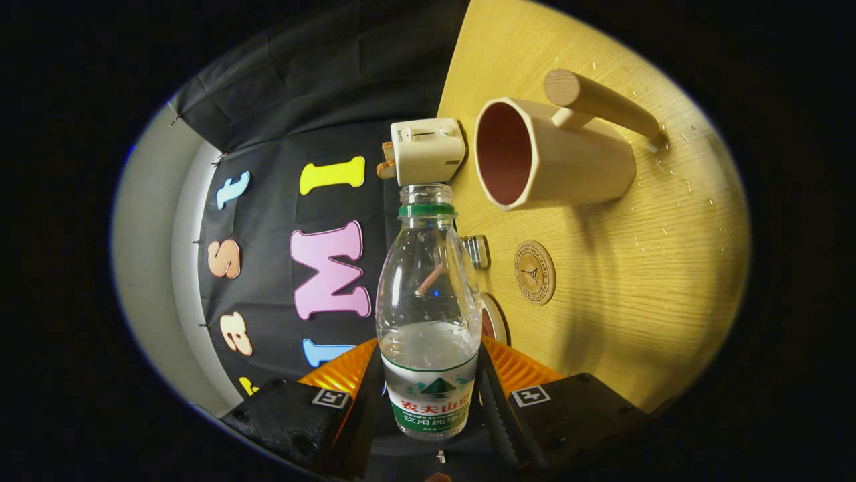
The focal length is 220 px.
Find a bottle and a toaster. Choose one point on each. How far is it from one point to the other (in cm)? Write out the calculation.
Bottle: pixel (428, 314), depth ≈ 10.0 cm
Toaster: pixel (428, 150), depth ≈ 41.0 cm
Gap across the image ≈ 26.9 cm
Depth gap = 41.0 − 10.0 = 31.0 cm
Total distance = √(gap across the image² + depth gap²) = √(26.9² + 31.0²) = 41.0 cm
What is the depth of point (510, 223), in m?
0.347
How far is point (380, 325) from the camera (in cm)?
10.7
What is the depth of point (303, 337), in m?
0.620
